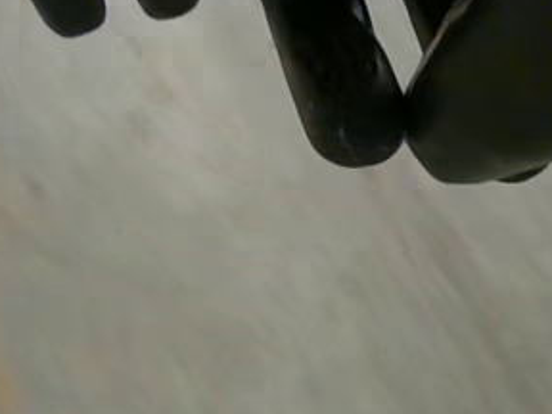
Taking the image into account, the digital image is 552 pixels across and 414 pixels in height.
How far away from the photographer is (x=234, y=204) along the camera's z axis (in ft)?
2.202

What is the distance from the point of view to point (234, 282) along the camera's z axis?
64.0 centimetres

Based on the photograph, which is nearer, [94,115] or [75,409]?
[75,409]

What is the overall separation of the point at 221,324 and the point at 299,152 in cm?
17.5

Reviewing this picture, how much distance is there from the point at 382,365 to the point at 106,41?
0.395 m

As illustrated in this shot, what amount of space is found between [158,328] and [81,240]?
0.101 meters

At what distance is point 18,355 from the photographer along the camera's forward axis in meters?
0.613

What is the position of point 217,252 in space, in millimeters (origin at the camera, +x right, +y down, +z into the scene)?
(-48, 39, 652)

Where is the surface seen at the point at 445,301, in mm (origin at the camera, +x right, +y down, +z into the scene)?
(147, 82, 636)

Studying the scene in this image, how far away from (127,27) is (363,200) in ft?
0.922

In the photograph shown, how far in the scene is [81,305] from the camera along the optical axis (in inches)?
24.84

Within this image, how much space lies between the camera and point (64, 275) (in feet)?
2.105

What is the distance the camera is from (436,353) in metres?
0.617

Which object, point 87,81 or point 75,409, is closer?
point 75,409

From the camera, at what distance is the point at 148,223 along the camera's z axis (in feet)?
2.172

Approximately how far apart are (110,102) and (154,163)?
0.075 meters

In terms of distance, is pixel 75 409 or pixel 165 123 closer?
pixel 75 409

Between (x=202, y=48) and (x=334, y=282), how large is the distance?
0.867ft

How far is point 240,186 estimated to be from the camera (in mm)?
679

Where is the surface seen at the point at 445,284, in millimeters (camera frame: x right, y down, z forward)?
(148, 68, 642)

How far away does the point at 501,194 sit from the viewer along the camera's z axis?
67.9cm
